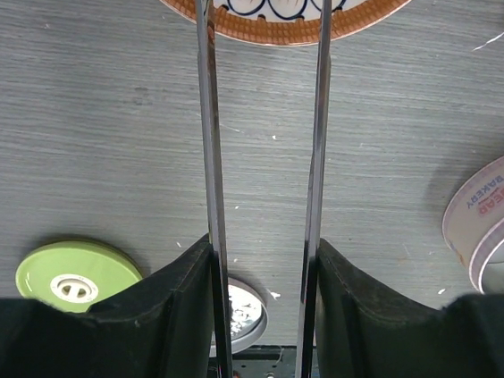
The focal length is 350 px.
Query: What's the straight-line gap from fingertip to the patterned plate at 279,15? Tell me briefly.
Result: The gap is 12.6 centimeters.
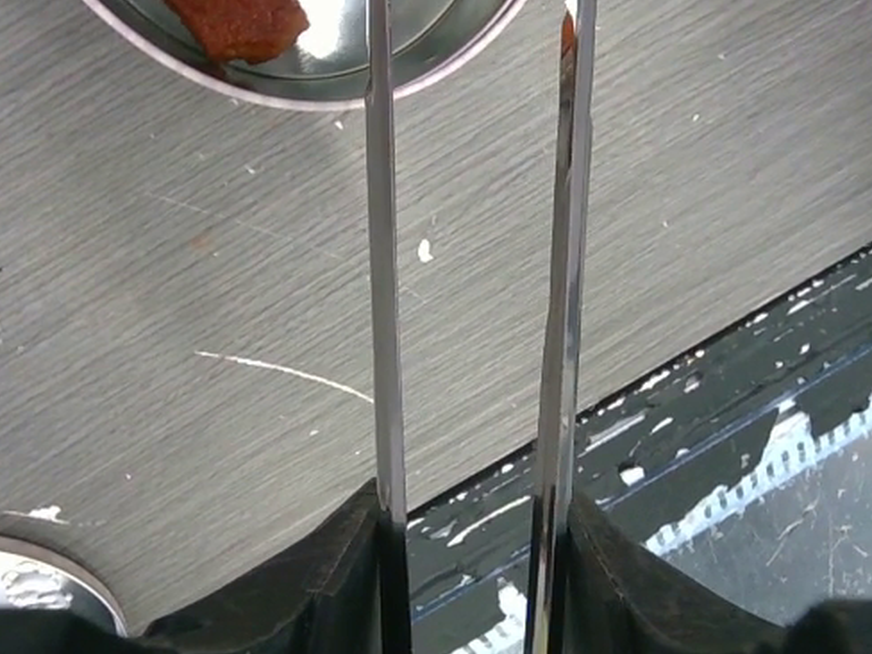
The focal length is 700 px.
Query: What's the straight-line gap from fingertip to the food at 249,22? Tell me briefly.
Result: The gap is 14.9 centimeters.
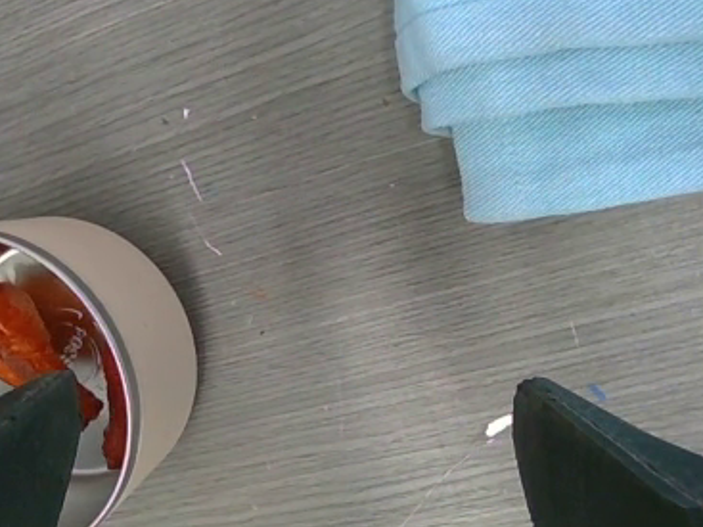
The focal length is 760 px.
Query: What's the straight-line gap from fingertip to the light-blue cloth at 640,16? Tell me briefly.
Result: The gap is 14.1 centimeters.
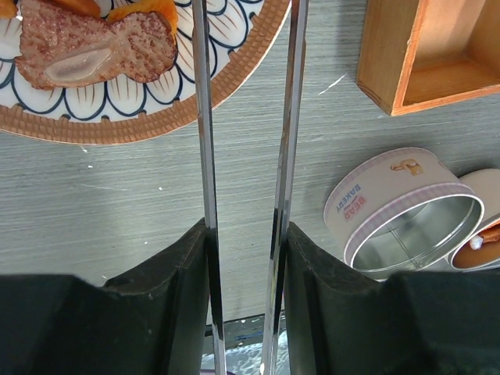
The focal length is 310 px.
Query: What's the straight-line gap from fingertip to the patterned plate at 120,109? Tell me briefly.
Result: The gap is 10.0 centimeters.
